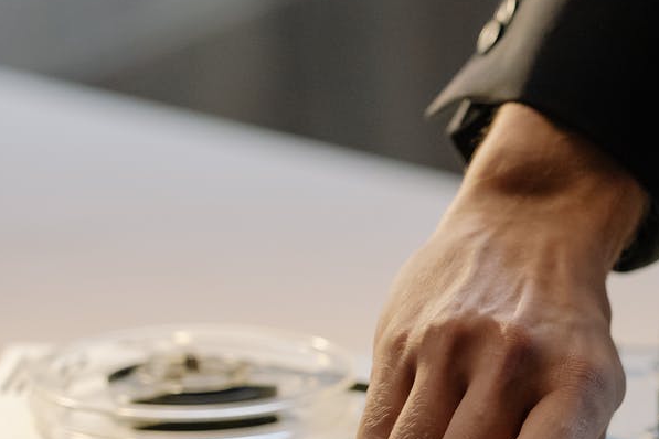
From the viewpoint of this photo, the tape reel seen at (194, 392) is 117.6 cm away.
